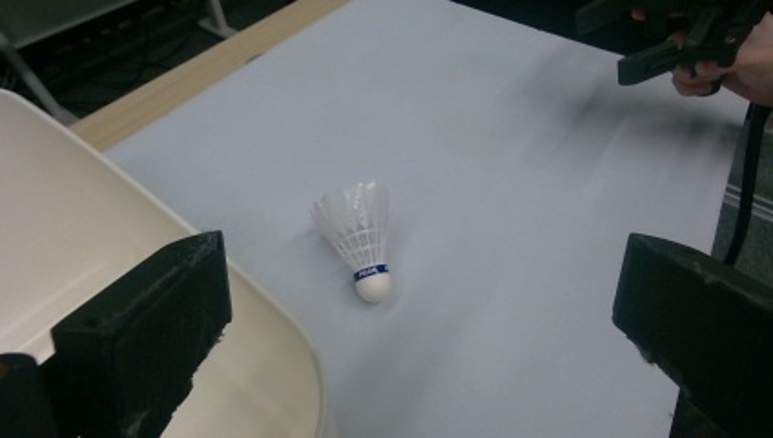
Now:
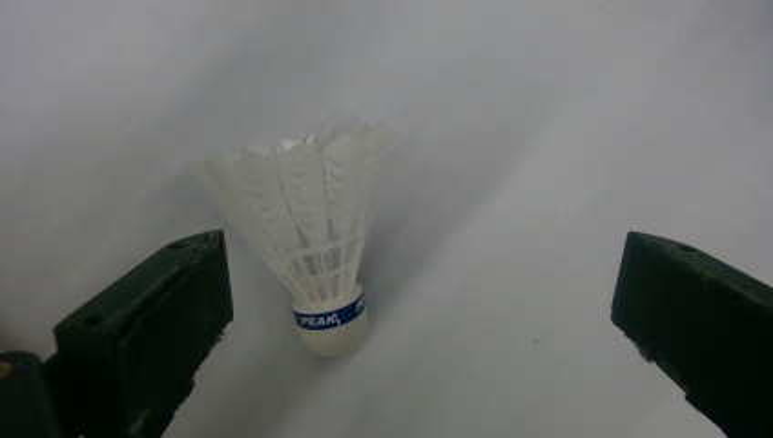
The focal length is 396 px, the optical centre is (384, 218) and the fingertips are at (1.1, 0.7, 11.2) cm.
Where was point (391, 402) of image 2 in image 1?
[410, 337]
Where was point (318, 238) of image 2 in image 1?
[353, 228]
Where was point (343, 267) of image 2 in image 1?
[373, 247]
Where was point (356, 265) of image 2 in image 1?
[383, 247]
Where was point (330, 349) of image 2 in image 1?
[370, 295]
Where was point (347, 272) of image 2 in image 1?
[375, 252]
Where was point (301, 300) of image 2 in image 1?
[354, 266]
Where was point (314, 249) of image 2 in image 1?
[353, 234]
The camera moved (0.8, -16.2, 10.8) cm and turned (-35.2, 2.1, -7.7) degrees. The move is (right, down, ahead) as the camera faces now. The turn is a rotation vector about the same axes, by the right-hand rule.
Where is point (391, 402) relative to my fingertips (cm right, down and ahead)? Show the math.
Same point in image 1: (410, 337)
Lens distortion: small
With the camera's turn undone = (410, 337) rotated by (35.2, -2.1, 7.7) degrees = (396, 88)
Parallax in y = 88 − 402 = -314 px
Pixels from centre = 88 − 218 = -130 px
Depth = (focal length × move down − pixels from centre × move ahead) / parallax = (396 × (-16.2) − (-130) × 10.8) / (-314) = (-6415.2 − (-1404)) / (-314) = -5011.2 / (-314) = 16.0 cm
Right of the camera = (x − centre x) × depth / focal length = (391 − 384) × 16.0 / 396 = 0.3 cm
Down from the camera = (y − centre y) × depth / focal length = (402 − 218) × 16.0 / 396 = 7.4 cm
Offset = (right, down, depth) − fingertips = (0.3, 7.4, 16.0) − (1.1, 0.7, 11.2) = (-0.8, 6.7, 4.8) cm
Is that point where the fingertips would close? no
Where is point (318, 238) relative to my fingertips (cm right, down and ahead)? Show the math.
Same point in image 1: (353, 228)
Lens distortion: small
With the camera's turn undone = (353, 228) rotated by (35.2, -2.1, 7.7) degrees = (348, -53)
Parallax in y = -53 − 238 = -291 px
Pixels from centre = -53 − 218 = -271 px
Depth = (focal length × move down − pixels from centre × move ahead) / parallax = (396 × (-16.2) − (-271) × 10.8) / (-291) = (-6415.2 − (-2926.8)) / (-291) = -3488.4 / (-291) = 12.0 cm
Right of the camera = (x − centre x) × depth / focal length = (318 − 384) × 12.0 / 396 = -2.0 cm
Down from the camera = (y − centre y) × depth / focal length = (238 − 218) × 12.0 / 396 = 0.6 cm
Offset = (right, down, depth) − fingertips = (-2.0, 0.6, 12.0) − (1.1, 0.7, 11.2) = (-3.1, -0.1, 0.8) cm
Is that point where the fingertips would close? maybe
